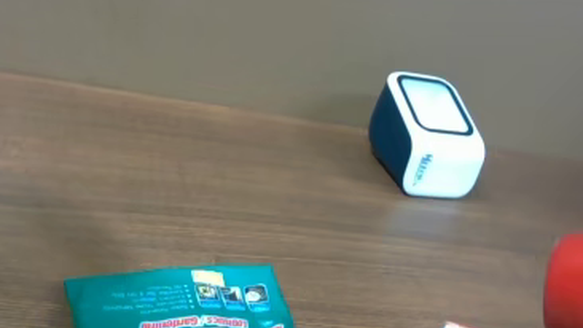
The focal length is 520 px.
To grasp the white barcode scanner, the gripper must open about twelve centimetres.
